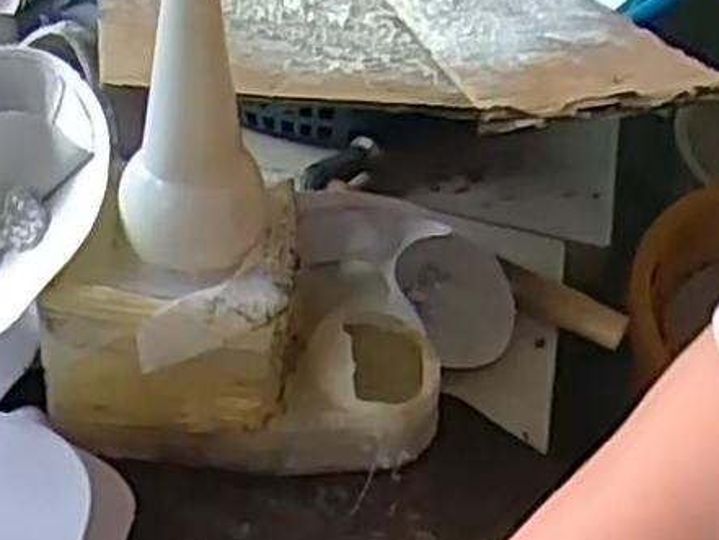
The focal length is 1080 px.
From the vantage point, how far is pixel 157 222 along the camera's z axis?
486 millimetres

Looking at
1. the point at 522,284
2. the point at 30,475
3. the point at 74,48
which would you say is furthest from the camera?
the point at 522,284

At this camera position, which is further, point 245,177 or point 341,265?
point 341,265

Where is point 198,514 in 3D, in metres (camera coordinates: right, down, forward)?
(-0.081, 0.123, 0.539)

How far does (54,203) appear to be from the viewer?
517mm

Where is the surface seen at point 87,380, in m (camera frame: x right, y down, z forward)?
(-0.132, 0.054, 0.516)

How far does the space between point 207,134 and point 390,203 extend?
24.0 cm

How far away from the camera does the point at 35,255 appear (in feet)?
1.645

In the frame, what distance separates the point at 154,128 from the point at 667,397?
0.239 meters

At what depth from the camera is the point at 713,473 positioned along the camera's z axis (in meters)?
0.372

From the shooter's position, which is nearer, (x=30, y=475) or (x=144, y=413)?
(x=30, y=475)

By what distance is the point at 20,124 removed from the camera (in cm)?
50.7

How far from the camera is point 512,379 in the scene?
0.651 meters

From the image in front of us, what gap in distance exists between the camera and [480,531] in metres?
0.559

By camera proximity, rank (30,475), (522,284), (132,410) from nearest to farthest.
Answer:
(30,475), (132,410), (522,284)

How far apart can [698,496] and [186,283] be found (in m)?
0.235

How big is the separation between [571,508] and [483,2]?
1.447ft

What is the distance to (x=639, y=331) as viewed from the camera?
105.8cm

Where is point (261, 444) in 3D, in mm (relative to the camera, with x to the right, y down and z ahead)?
(-49, 88, 545)

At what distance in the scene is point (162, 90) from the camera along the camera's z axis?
463 mm

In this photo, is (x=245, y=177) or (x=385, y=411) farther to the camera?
(x=385, y=411)

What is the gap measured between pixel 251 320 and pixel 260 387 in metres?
0.048

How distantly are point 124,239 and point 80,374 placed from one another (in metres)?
0.070
